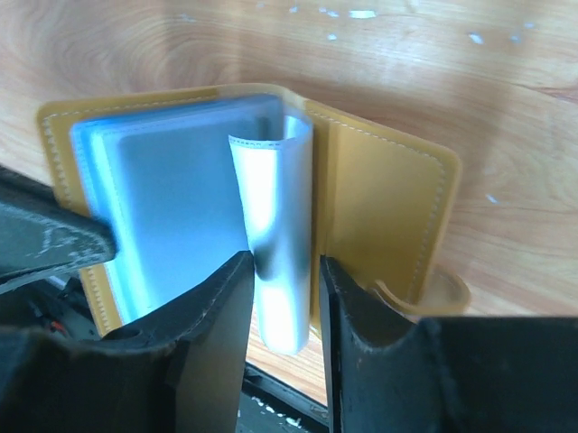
If I'm looking through this camera, how far away is the spot at pixel (x=464, y=113)? Reply in plain English.
The spot at pixel (x=464, y=113) is at a depth of 127 mm.
Which is closer: the spot at pixel (x=174, y=102), the spot at pixel (x=196, y=58)? Reply in plain English.
Of the spot at pixel (x=174, y=102) and the spot at pixel (x=196, y=58), nearest the camera position is the spot at pixel (x=174, y=102).
Which is the more faraway one, the spot at pixel (x=297, y=111) or the spot at pixel (x=302, y=390)? Reply in plain English.
Of the two, the spot at pixel (x=297, y=111) and the spot at pixel (x=302, y=390), the farther is the spot at pixel (x=302, y=390).
hey which is further back, the spot at pixel (x=229, y=365) or the spot at pixel (x=32, y=164)
Reply in plain English.
Of the spot at pixel (x=229, y=365) and the spot at pixel (x=32, y=164), the one with the larger depth is the spot at pixel (x=32, y=164).
How far are the spot at pixel (x=196, y=58) and the spot at pixel (x=464, y=113) from each other? Reply in plain English.
Straight-line distance, the spot at pixel (x=196, y=58) to the spot at pixel (x=464, y=113): 115 mm.
